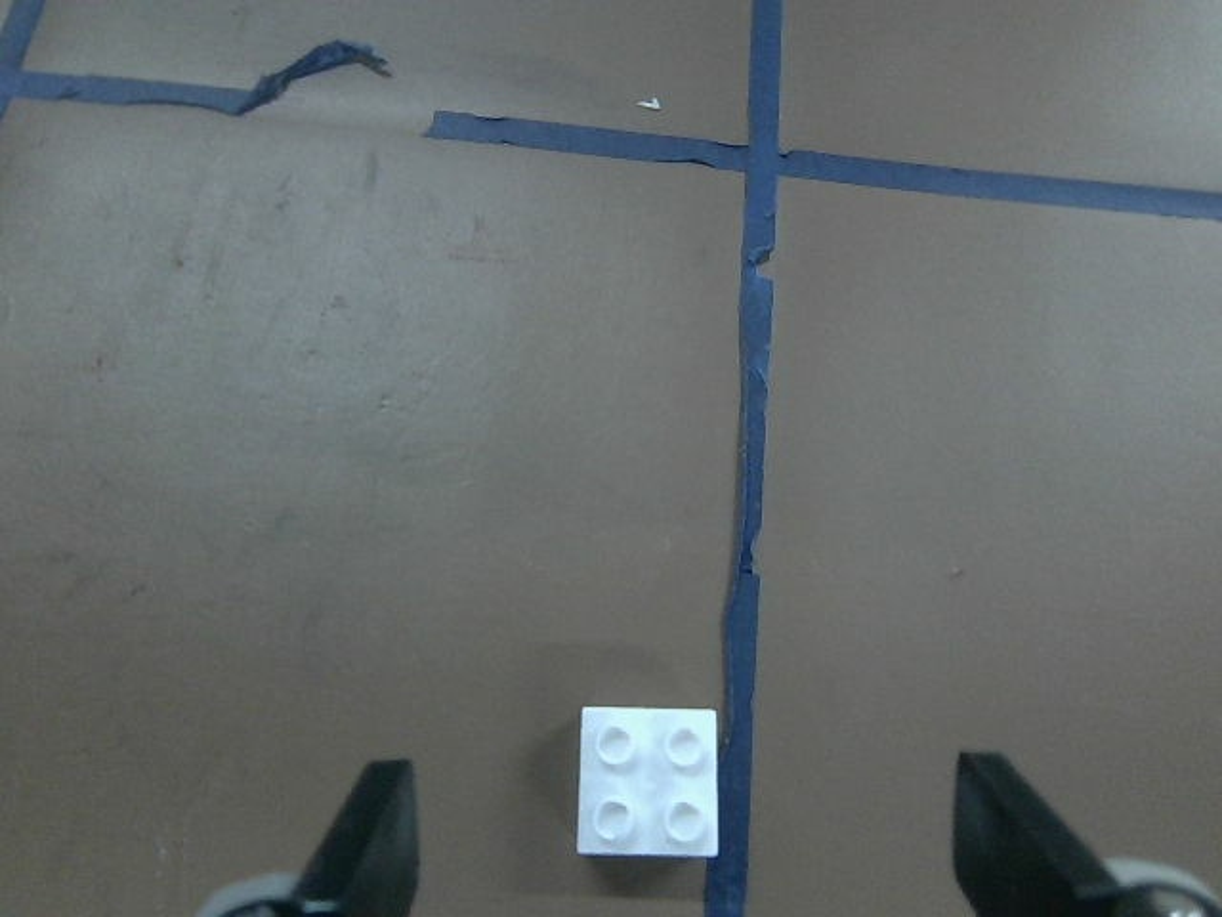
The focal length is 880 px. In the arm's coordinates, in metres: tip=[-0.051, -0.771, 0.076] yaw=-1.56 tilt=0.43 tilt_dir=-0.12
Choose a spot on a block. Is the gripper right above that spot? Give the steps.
Block: pixel (646, 793)
Going straight down, the gripper lands at: (658, 780)
Gap right in the image ≈ -0.003 m
Gap up in the image ≈ -0.003 m
Image right, in the arm's axes = (cos(yaw), sin(yaw)) = (cos(-1.56), sin(-1.56)) = (0.011, -1.000)
Image up, in the arm's axes = (-sin(yaw), cos(yaw)) = (1.000, 0.011)
Move = gap right × image right + gap up × image up = -0.003 × (0.011, -1.000) + (-0.003) × (1.000, 0.011) = (-0.003, 0.003) m
Goal = tip + move = (-0.051, -0.771) + (-0.003, 0.003) = (-0.054, -0.768) m
Length of the move = √((-0.003)² + 0.003²) = 0.004 m
Lined up (within 0.02 m)? 0.004 < 0.02, so yes
